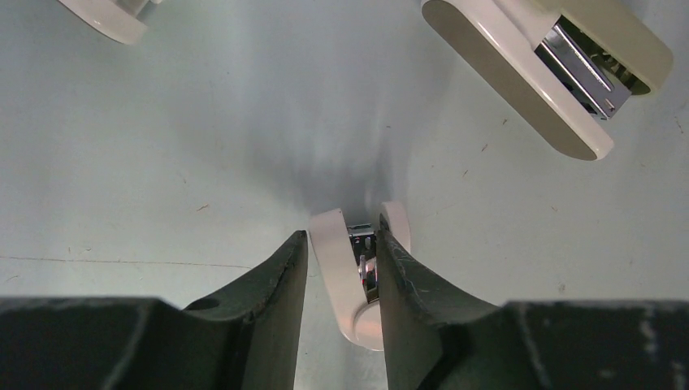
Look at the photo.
Give me the range from the camera to the small white stub at (351,280). Give it in m.
=> 0.144m.
Compute the norm of the vector from the small white stub at (351,280) to point (335,53). Give it in m.
=> 0.094m.
How far away does point (183,156) sit from the point where this was shot (m)?
=> 0.143m.
Can you tell how far point (569,39) is from the camera (m)?
=> 0.135m.
Distance of point (52,190) from the lens (m)?
=> 0.138m.
